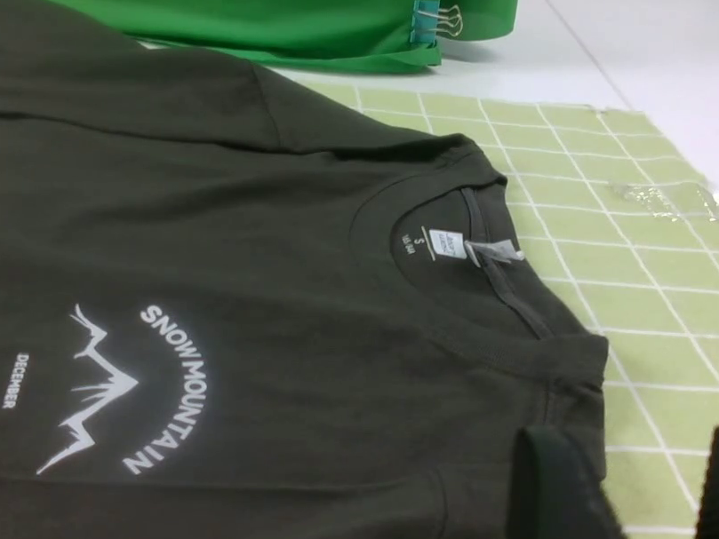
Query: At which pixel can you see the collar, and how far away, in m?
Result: column 468, row 252, 0.436 meters
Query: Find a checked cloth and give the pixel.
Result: column 664, row 332
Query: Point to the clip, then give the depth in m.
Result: column 433, row 22, 0.651 meters
